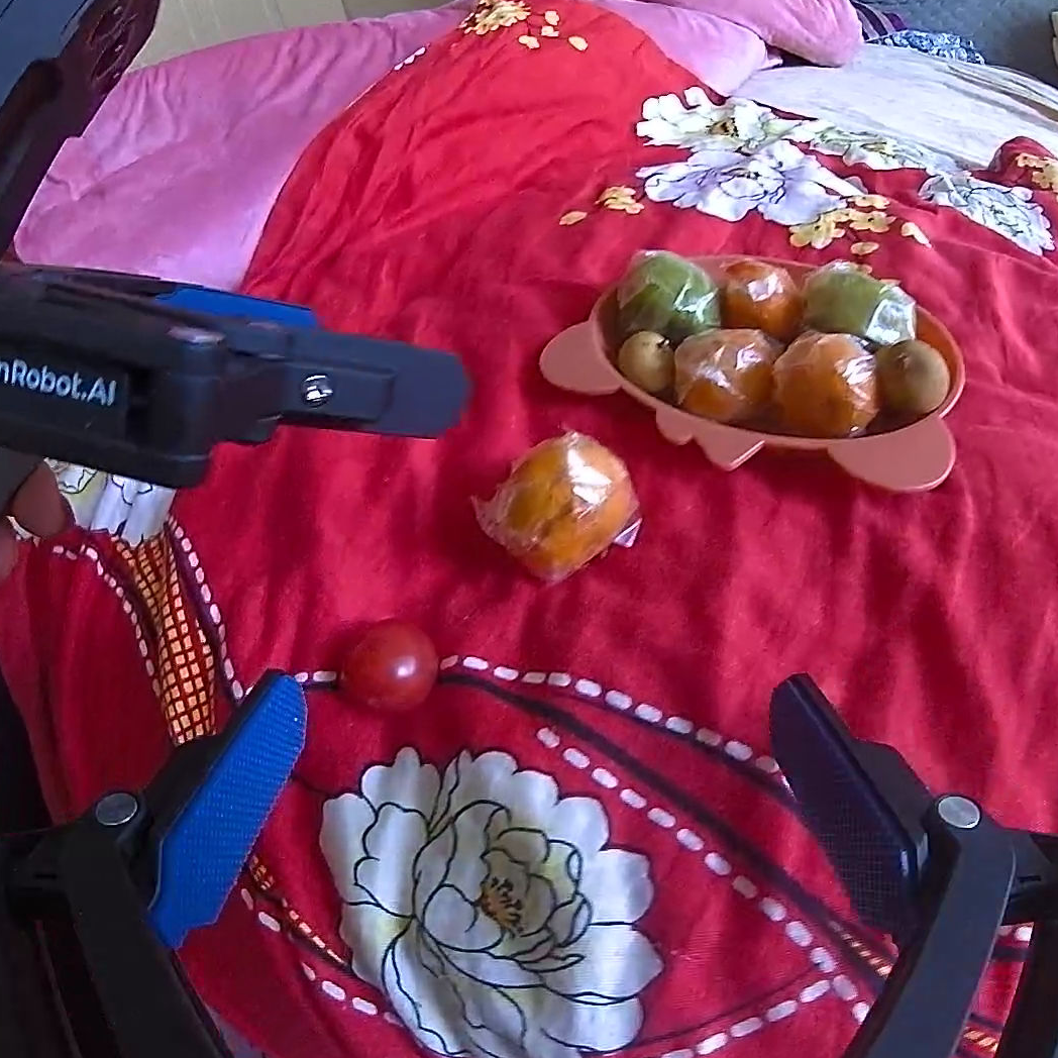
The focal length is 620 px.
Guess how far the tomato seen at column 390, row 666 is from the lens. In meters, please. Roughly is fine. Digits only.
0.17
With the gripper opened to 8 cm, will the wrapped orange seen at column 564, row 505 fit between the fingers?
Yes
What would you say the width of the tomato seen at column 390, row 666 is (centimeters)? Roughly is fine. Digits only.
3
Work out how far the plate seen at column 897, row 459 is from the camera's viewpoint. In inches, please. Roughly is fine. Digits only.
7
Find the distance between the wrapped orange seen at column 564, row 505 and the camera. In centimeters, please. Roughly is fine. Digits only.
17
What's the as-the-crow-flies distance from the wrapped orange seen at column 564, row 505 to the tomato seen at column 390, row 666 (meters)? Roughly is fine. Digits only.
0.07
